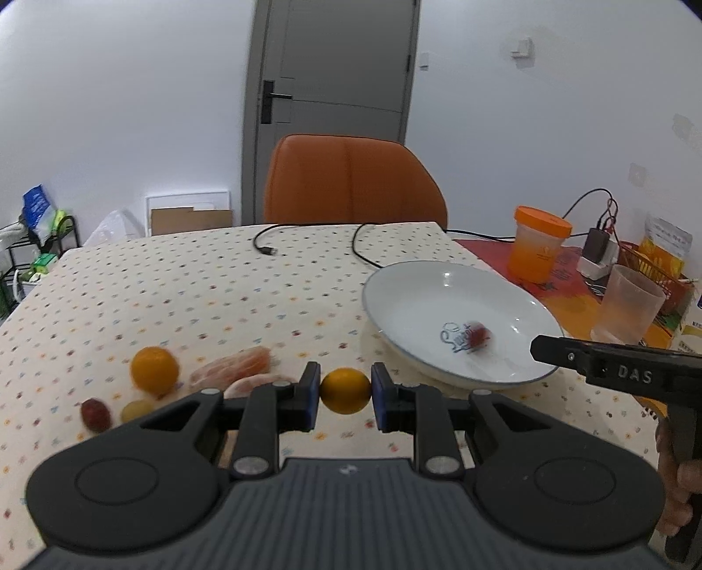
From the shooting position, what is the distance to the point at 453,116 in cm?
126.6

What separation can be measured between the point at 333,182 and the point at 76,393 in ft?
2.108

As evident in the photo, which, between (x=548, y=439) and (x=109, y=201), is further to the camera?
(x=109, y=201)

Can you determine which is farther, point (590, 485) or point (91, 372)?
point (91, 372)

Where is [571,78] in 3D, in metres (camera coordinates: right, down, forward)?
(0.675, -0.656, 0.657)

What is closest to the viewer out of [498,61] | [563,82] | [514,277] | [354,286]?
[354,286]

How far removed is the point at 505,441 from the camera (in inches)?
2.53

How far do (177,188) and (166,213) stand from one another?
14.8cm

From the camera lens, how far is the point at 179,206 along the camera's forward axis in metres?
1.496

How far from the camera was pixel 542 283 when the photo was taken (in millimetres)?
476

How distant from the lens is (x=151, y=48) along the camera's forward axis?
104.3cm

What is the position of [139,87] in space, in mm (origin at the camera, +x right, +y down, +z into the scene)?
(-1039, -1025, 1132)

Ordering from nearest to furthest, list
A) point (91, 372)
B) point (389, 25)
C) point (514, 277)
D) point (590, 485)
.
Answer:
point (590, 485) → point (91, 372) → point (514, 277) → point (389, 25)

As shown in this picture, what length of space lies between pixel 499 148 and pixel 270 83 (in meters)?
1.114

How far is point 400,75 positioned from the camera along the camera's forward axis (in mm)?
1498

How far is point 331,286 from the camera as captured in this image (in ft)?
1.264

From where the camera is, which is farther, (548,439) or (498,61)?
(498,61)

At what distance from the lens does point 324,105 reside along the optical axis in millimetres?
1487

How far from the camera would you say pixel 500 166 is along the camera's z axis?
1.058 m

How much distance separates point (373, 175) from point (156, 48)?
54.86 inches

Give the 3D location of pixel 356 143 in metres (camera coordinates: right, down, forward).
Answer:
(0.020, -0.373, 0.751)

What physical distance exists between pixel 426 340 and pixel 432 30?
1735 millimetres

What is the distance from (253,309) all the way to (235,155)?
1460mm
